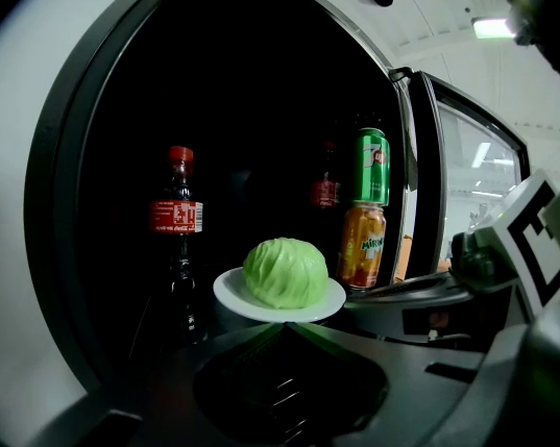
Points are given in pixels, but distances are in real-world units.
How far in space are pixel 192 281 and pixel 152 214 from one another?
8.2 centimetres

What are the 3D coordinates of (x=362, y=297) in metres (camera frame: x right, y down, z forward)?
(0.074, 0.065, 0.121)

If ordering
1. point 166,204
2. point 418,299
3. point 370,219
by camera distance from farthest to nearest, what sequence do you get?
point 370,219 > point 166,204 > point 418,299

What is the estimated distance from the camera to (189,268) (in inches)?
5.93

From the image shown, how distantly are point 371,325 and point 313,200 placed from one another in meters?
0.198

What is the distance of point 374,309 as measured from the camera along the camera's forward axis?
0.326 feet

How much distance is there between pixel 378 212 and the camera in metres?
0.186

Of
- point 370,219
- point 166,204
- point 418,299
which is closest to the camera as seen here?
point 418,299

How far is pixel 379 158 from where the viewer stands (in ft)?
0.586

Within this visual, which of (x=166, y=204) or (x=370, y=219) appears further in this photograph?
(x=370, y=219)

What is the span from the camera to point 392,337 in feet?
0.270

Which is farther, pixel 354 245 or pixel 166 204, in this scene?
pixel 354 245

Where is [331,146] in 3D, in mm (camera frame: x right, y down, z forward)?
(87, -135, 256)

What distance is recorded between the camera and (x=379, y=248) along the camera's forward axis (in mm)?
182

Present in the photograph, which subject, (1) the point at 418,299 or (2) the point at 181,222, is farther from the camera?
(2) the point at 181,222

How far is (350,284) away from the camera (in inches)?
7.58

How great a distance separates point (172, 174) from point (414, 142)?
351mm

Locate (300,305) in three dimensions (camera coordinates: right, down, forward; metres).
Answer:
(0.017, 0.067, 0.117)

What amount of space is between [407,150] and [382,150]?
0.082 metres

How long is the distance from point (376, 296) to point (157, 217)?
0.689 feet

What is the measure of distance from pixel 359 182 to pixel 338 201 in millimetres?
58

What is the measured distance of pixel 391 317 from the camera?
86mm

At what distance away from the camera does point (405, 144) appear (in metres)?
0.202
